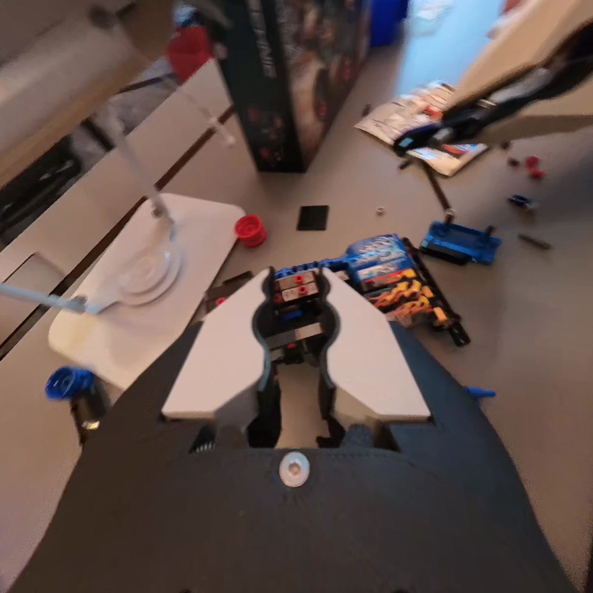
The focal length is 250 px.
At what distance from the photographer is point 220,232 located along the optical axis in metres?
0.29

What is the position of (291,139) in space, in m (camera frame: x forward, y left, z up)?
(0.273, 0.005, 0.172)

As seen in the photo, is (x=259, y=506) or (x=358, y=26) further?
(x=358, y=26)

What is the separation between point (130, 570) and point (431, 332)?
0.699 ft

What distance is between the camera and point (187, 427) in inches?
2.38

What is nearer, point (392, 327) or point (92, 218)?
point (392, 327)

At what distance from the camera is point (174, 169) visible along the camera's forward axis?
14.66 inches

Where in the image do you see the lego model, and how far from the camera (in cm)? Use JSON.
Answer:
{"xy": [394, 288], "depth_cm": 15.8}

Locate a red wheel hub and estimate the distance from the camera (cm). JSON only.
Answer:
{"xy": [250, 231], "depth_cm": 27.0}

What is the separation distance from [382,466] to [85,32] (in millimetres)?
238

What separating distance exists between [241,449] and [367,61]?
0.52 metres

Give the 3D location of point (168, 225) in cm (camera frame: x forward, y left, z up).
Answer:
(31.0, 15.9, 8.9)

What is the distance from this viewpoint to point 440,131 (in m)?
0.10

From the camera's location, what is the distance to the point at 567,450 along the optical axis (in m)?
0.16

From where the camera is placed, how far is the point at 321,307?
5.61 inches

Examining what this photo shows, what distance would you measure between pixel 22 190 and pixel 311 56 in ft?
4.17

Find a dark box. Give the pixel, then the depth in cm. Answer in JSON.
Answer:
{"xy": [288, 80], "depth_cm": 22.2}

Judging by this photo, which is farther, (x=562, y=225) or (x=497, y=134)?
(x=562, y=225)

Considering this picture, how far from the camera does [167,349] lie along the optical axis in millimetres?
81

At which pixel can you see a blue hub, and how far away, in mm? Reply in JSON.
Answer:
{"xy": [67, 383], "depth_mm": 238}

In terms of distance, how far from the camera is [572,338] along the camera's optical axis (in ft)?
0.59

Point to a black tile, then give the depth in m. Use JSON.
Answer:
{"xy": [313, 217], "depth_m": 0.275}
